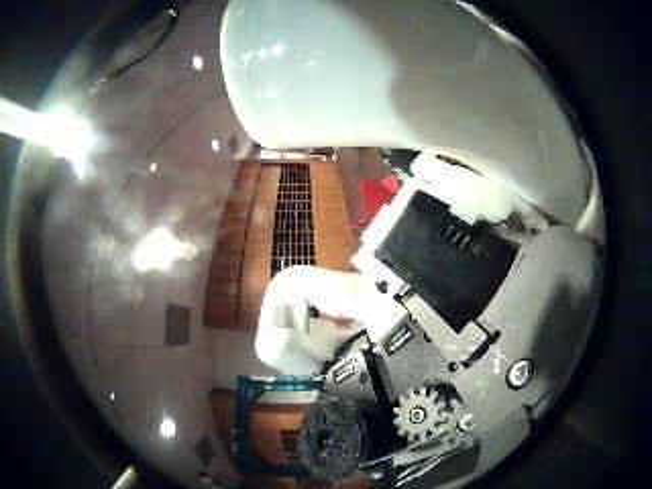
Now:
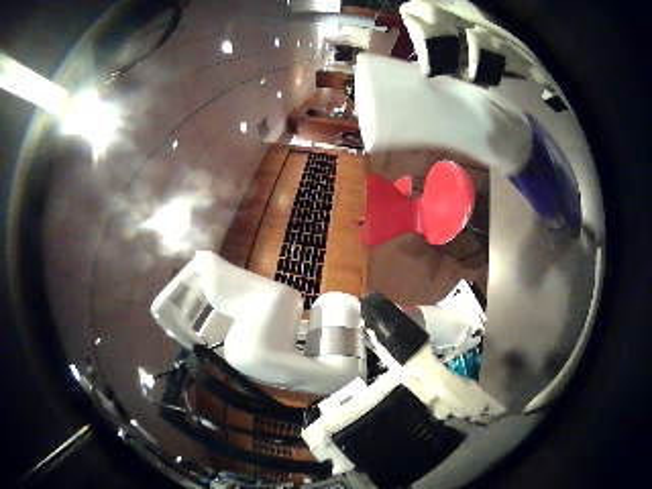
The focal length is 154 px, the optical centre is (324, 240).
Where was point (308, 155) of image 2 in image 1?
[280, 167]
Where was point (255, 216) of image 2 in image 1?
[238, 236]
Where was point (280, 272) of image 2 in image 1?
hidden
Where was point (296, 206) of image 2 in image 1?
[278, 219]
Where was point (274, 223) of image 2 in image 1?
[257, 239]
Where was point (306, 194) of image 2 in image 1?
[286, 206]
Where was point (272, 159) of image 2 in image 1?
[245, 176]
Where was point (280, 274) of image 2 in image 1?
hidden
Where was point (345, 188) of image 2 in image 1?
[322, 195]
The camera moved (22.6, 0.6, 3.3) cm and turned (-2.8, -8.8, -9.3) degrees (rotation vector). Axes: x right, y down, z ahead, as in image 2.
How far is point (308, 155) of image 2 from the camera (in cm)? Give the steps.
Match in image 1: (280, 167)
Lens distortion: too large to triangulate
Depth ≈ 414.1 cm
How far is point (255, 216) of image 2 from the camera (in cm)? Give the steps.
Match in image 1: (238, 236)
Lens distortion: too large to triangulate
Depth ≈ 330.8 cm
